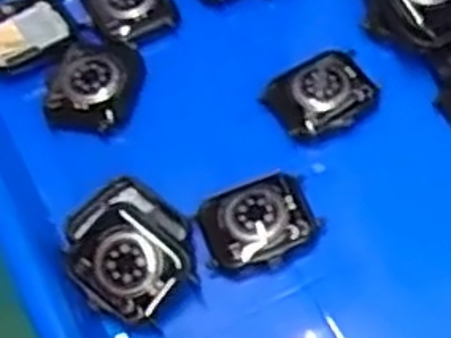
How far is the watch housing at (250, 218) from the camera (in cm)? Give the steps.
Opposite edges: (205, 246), (309, 205)
True span ~ 4.5 cm
Apparent span = sqrt((309 - 205)**2 + (246 - 205)**2) = 112 px
Focal length ~ 930 px
Distance = focal length * true span / apparent span = 930 * 4.5 / 112 = 37.4 cm
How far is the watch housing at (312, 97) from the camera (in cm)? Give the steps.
Opposite edges: (282, 127), (360, 67)
True span ~ 4.4 cm
Apparent span = sqrt((360 - 282)**2 + (127 - 67)**2) = 98 px
Distance = focal length * true span / apparent span = 930 * 4.4 / 98 = 41.8 cm
